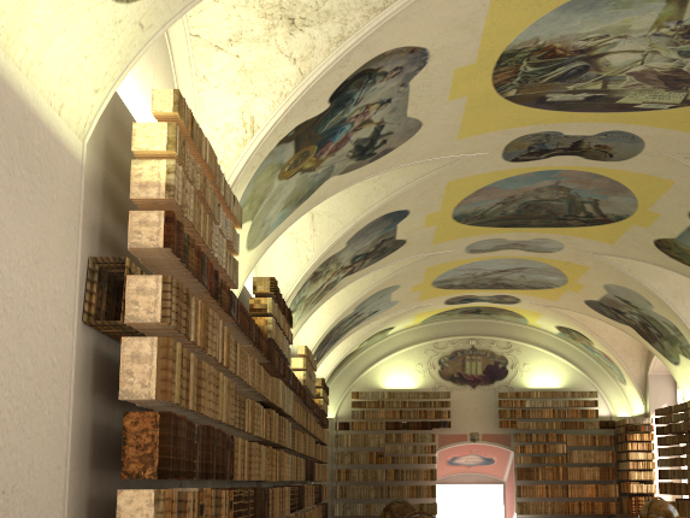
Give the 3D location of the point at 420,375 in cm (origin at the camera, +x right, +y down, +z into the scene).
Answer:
(266, 407, 3725)

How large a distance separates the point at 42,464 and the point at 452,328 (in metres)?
31.4

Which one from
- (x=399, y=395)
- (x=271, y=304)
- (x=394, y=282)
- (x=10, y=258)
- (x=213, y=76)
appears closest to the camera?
(x=10, y=258)

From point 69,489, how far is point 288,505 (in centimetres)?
1133

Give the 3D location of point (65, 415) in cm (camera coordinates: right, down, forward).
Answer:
(-187, 104, 722)

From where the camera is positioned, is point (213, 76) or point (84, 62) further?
point (213, 76)

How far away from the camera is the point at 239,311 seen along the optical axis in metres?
11.9

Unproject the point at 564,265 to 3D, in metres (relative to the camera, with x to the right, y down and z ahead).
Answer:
(5.75, 0.17, 27.77)

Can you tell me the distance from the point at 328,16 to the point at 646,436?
2649 centimetres

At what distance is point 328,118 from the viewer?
13353mm

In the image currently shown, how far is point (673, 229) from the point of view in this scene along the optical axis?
22.0 metres

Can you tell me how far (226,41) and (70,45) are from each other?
4.70 m

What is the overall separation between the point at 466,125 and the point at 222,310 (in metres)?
6.93

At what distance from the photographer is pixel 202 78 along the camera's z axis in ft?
38.8

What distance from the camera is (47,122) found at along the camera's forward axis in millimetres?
6866

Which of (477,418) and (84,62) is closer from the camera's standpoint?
(84,62)

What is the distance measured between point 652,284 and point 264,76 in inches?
685

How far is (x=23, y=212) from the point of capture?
21.0 ft

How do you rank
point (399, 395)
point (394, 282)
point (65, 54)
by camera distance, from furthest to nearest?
point (399, 395), point (394, 282), point (65, 54)

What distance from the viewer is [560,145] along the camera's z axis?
18319 millimetres

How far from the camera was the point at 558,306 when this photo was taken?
33.1m

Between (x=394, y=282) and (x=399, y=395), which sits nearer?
(x=394, y=282)

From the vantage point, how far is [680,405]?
28244mm
